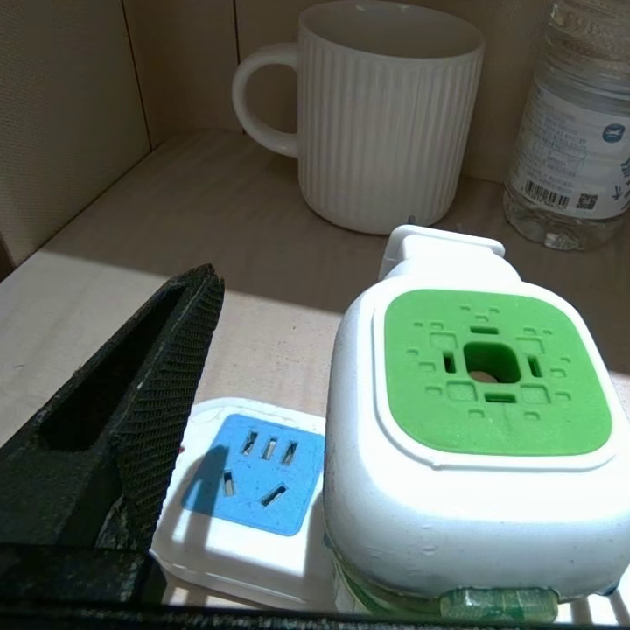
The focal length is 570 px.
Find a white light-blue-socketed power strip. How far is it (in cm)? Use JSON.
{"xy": [238, 543], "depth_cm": 13.6}
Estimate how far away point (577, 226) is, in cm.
29.0
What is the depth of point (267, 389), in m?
0.208
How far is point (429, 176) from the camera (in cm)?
27.8
